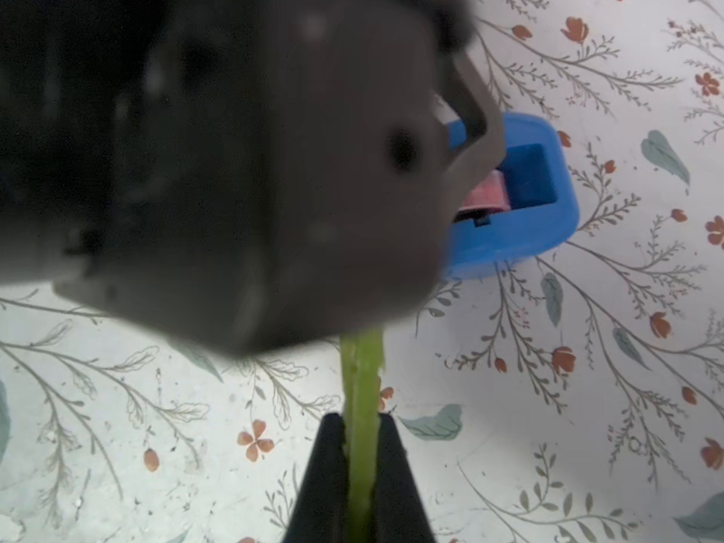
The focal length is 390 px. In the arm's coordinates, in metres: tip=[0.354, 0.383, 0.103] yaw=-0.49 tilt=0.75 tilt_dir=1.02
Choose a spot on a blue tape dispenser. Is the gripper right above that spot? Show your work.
Blue tape dispenser: at (522, 201)
Going straight down, the gripper lands at: (349, 395)
Offset right in the picture ≈ 0.065 m
Offset up in the picture ≈ 0.071 m
Picture right, in the arm's axes = (cos(yaw), sin(yaw)) = (cos(-0.49), sin(-0.49)) = (0.882, -0.471)
Picture up, in the arm's axes = (-sin(yaw), cos(yaw)) = (0.471, 0.882)
Move = offset right × picture right + offset up × picture up = 0.065 × (0.882, -0.471) + 0.071 × (0.471, 0.882) = (0.091, 0.032) m
Goal = tip + move = (0.354, 0.383) + (0.091, 0.032) = (0.445, 0.415) m
Distance to move = √(0.091² + 0.032²) = 0.096 m
Lined up (within 0.02 m)? 0.096 ≥ 0.02, so no
